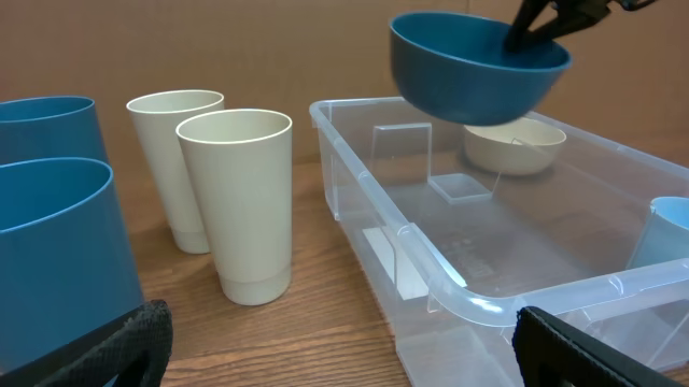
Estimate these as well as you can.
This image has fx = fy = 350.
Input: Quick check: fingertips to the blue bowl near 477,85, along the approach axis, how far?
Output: It's 0.227 metres.
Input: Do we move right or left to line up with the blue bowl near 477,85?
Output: Right for the blue bowl near 477,85.
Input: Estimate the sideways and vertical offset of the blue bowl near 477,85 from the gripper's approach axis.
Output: Move the gripper 0.109 metres to the right and 0.027 metres up.
